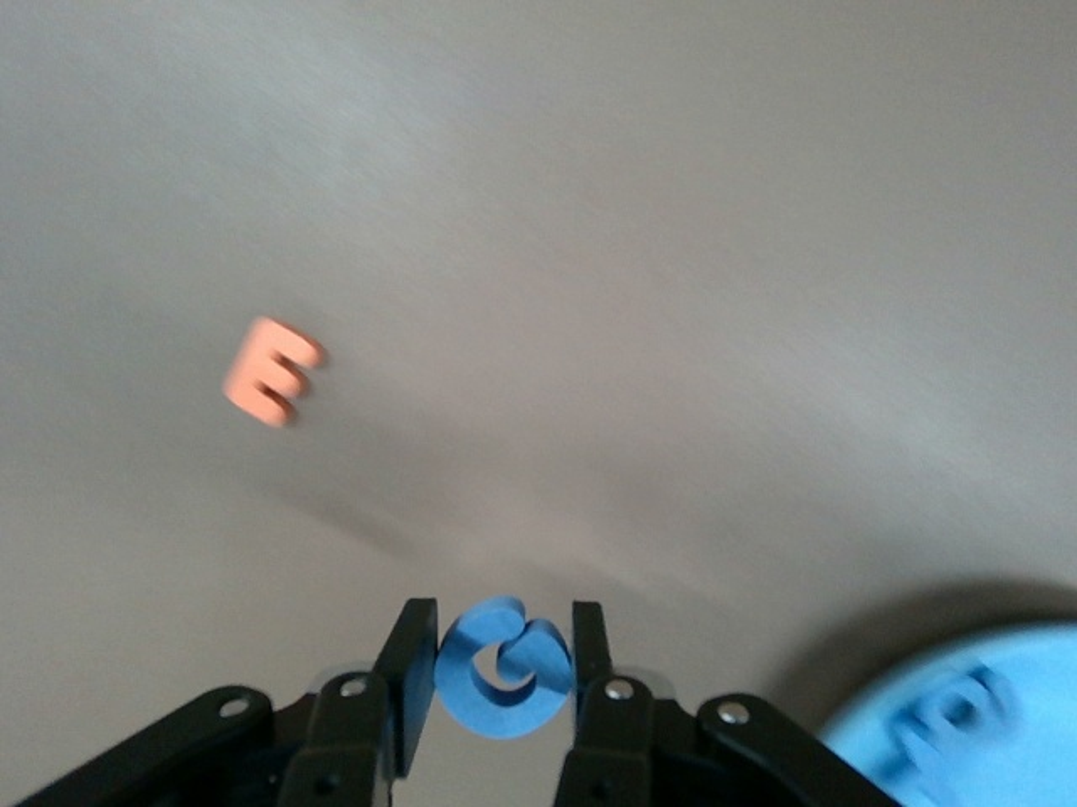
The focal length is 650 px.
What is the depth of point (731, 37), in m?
0.203
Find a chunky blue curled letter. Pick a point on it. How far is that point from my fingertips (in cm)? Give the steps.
Where the fingertips would meet: at (502, 657), depth: about 16.4 cm
Chunky blue curled letter: at (504, 676), depth: about 15.6 cm
Ahead = object depth - fingertip depth = 15.6 - 16.4 = -0.8 cm
Right of the fingertips: about 0.1 cm
Down from the fingertips: about 0.2 cm
Total distance = sqrt(ahead^2 + right^2 + down^2) = sqrt((-0.8)^2 + 0.1^2 + 0.2^2) = 0.8 cm
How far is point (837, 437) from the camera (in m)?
0.225
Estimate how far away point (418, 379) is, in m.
0.223
